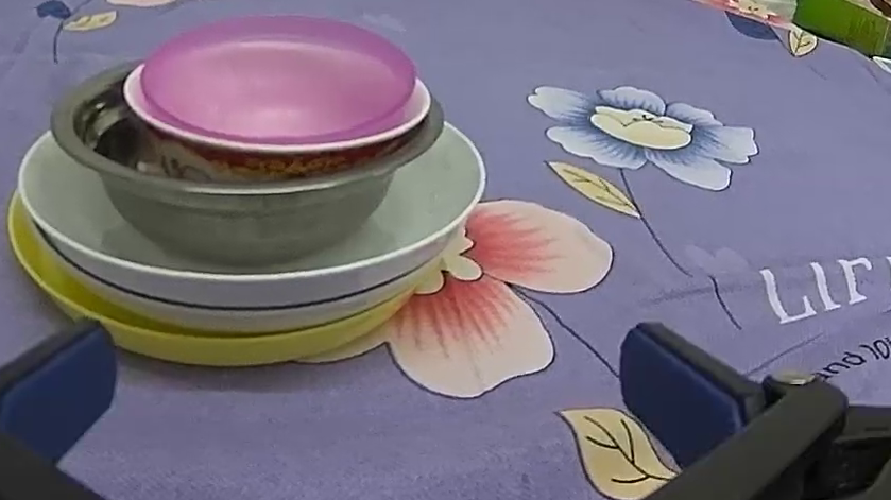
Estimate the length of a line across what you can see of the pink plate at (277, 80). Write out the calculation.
Physical size ≈ 10.5 cm
Opposite edges: (125, 86), (424, 86)
Size in pixels = 424 - 125 = 299 px
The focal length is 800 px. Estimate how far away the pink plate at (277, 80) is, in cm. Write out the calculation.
Depth = focal length * physical size / size in pixels = 800 * 10.5 / 299 = 28.1 cm
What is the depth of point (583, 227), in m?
0.349
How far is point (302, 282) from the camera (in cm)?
22.7
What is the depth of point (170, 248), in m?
0.249
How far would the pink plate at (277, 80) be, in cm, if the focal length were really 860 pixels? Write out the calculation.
Depth = focal length * physical size / size in pixels = 860 * 10.5 / 299 = 30.2 cm
